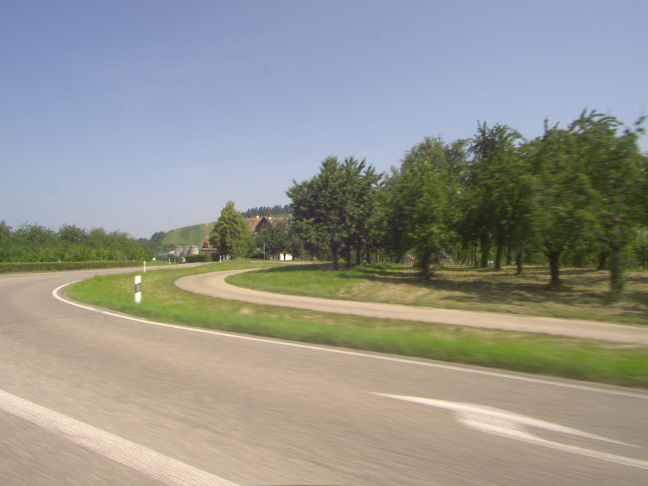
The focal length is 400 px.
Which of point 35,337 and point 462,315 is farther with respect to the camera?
point 462,315

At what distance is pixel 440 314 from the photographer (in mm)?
12455

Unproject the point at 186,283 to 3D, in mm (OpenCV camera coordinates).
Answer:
(-8174, 2322, 23093)

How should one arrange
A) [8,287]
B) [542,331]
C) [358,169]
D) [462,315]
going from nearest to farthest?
[542,331] → [462,315] → [8,287] → [358,169]

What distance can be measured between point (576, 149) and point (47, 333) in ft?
67.0

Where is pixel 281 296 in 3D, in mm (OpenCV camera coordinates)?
(-1869, 2239, 17217)

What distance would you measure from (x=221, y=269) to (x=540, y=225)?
2993 cm

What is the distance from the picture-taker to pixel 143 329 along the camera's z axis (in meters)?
7.86

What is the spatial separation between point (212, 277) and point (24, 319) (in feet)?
66.8

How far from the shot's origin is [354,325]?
977cm

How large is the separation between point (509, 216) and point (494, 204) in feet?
4.35

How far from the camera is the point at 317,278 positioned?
2166 centimetres

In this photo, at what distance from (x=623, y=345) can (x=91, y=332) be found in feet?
34.6

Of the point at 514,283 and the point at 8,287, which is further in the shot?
the point at 514,283

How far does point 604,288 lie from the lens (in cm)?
2246

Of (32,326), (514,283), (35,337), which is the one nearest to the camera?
(35,337)

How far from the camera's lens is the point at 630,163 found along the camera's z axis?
1443cm

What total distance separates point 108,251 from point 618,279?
6499cm

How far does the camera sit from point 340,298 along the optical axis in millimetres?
15887

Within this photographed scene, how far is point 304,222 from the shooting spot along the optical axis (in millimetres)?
27211

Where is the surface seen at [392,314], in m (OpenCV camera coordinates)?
(2.08, 2.12, 12.28)

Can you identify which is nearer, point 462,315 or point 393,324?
point 393,324

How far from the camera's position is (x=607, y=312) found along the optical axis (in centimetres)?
1316
